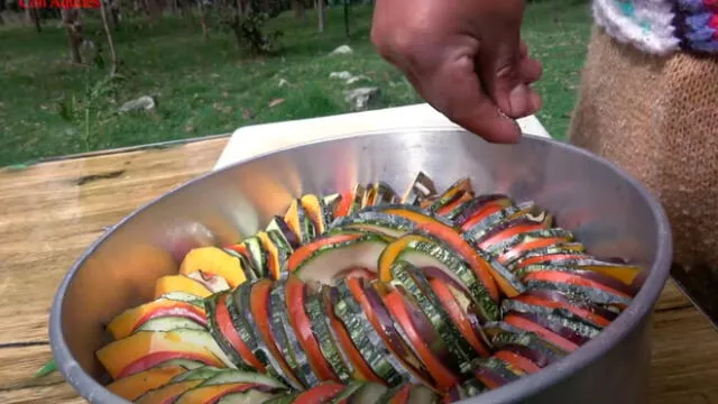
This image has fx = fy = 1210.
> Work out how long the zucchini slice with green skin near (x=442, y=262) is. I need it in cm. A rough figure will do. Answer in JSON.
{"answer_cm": 6}
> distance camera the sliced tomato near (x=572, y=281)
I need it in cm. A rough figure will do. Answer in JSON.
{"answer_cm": 58}
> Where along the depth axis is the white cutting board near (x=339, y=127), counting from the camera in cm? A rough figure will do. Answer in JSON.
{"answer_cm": 96}
